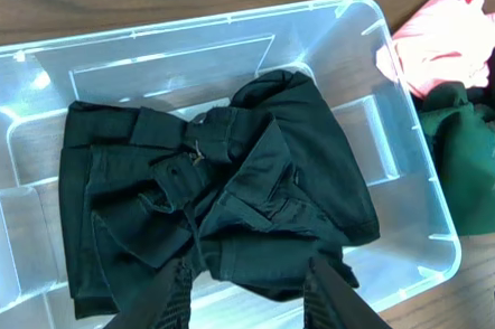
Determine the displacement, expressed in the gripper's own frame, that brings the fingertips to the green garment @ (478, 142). 27.3 cm right, 10.4 cm down, 30.2 cm forward
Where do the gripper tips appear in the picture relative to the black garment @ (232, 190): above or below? below
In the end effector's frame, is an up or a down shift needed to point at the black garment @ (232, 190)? down
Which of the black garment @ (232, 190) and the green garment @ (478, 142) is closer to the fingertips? the black garment
